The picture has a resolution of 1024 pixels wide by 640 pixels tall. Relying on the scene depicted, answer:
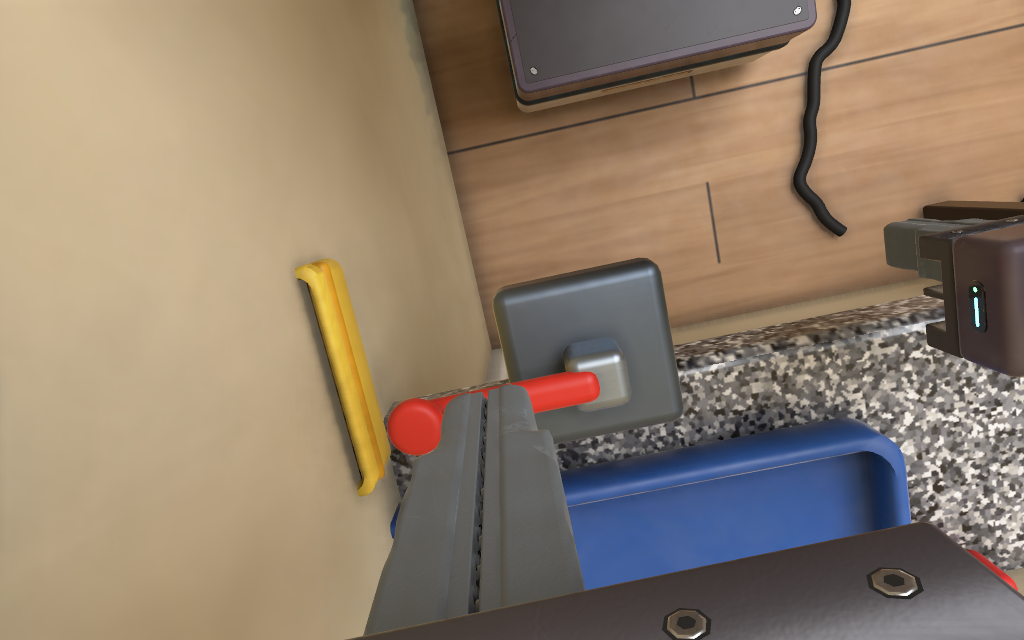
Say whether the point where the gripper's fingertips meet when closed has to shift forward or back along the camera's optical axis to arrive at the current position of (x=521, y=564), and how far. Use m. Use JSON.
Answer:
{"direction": "back", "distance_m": 0.088}

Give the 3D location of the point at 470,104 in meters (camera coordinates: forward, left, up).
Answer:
(1.064, 0.070, 0.362)

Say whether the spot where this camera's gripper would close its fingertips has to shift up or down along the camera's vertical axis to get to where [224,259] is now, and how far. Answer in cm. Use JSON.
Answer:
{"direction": "up", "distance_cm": 5.4}

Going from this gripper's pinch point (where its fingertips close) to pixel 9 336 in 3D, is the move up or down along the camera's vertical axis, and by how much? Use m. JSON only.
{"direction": "up", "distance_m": 0.028}

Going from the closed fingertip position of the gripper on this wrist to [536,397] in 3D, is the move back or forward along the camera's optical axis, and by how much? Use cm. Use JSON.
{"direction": "forward", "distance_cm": 10.5}

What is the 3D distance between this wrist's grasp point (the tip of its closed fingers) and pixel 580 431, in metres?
0.165

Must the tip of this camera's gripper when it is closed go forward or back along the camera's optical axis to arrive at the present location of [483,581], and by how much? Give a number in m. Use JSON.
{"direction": "back", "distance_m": 0.088}

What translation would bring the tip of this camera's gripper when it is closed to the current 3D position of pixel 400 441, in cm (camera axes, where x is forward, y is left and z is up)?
(10.1, 4.5, -2.3)

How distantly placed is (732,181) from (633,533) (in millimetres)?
841

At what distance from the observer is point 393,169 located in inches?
23.09

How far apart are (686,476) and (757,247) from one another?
2.786 feet

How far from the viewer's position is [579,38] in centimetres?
81.4

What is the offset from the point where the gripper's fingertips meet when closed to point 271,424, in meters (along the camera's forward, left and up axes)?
(0.061, 0.088, -0.009)

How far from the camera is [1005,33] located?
3.372 ft

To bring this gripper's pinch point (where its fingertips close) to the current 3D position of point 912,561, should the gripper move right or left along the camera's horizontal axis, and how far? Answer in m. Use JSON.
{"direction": "right", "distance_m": 0.046}

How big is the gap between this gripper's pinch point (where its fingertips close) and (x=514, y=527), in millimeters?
77

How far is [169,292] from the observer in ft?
0.642

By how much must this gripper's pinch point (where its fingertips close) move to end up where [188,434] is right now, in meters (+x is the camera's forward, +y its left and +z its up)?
(0.007, 0.092, -0.003)

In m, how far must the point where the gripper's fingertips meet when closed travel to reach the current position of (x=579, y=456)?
0.216

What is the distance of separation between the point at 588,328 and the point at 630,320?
2.2 cm
